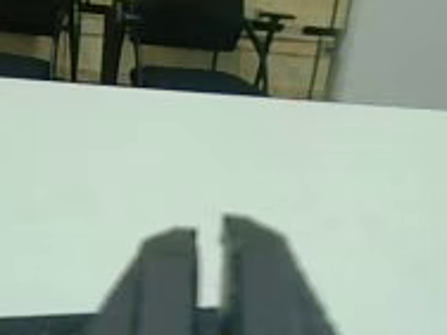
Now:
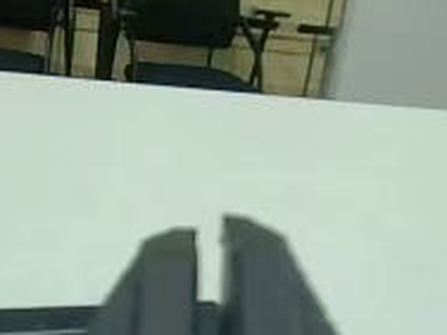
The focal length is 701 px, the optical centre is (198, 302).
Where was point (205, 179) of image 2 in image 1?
[206, 181]
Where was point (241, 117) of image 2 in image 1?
[244, 120]
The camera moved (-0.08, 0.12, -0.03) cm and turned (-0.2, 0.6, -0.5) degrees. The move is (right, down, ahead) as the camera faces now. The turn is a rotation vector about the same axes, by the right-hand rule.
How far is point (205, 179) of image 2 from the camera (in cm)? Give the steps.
Match in image 1: (206, 181)
Lens distortion: small
With the camera's turn undone = (206, 181) rotated by (0.2, -0.6, 0.5) degrees = (200, 179)
Shift in x = 200 - 205 = -5 px, too small to triangulate
Estimated depth ≈ 42.4 cm
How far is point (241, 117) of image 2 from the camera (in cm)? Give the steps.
Match in image 1: (244, 120)
Lens distortion: small
With the camera's turn undone = (244, 120) rotated by (0.2, -0.6, 0.5) degrees = (238, 118)
Shift in x = 238 - 241 = -3 px, too small to triangulate
Estimated depth ≈ 58.6 cm
